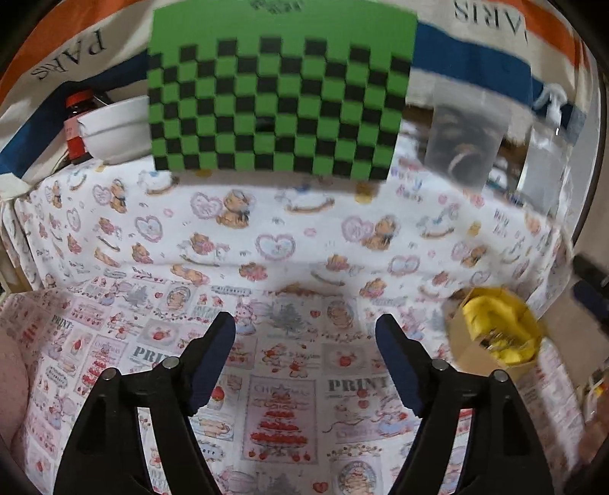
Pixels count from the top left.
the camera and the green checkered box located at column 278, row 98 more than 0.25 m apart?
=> no
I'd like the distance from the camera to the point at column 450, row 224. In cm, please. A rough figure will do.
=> Close to 20 cm.
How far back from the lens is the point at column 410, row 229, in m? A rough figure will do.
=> The point at column 410, row 229 sits about 0.20 m away.
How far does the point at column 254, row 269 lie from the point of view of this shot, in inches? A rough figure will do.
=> Maybe 9 in.
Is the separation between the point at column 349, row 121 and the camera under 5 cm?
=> no
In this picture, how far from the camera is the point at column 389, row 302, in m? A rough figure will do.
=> Looks like 0.25 m.
